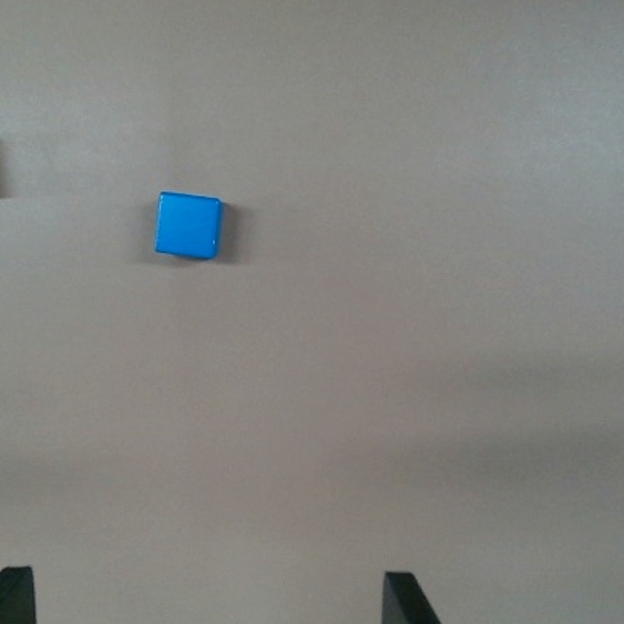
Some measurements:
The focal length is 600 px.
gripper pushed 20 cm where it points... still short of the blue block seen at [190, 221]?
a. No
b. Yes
b.
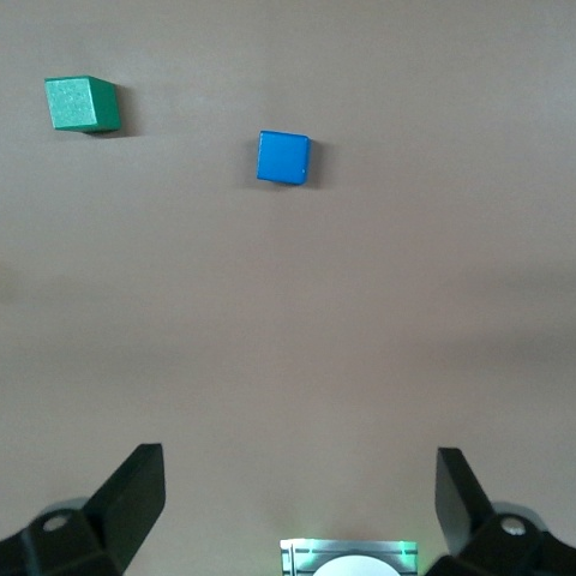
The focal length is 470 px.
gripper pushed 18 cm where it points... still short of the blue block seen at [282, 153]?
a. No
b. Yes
b.
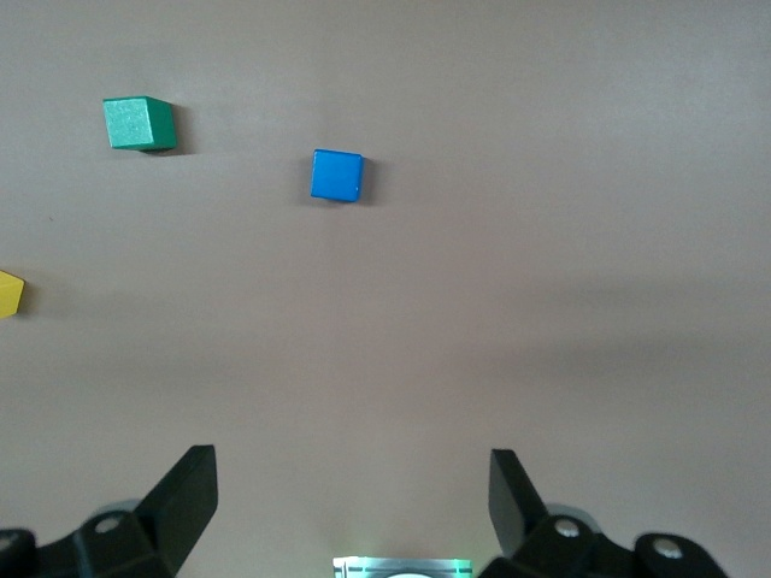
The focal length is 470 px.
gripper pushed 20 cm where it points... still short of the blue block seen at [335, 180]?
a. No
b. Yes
b.
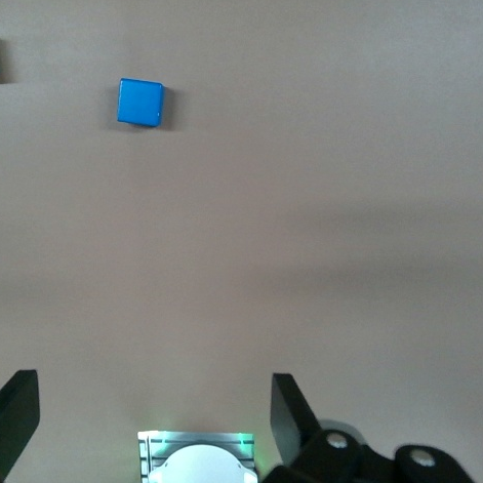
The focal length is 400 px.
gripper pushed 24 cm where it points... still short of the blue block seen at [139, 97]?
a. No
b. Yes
b.
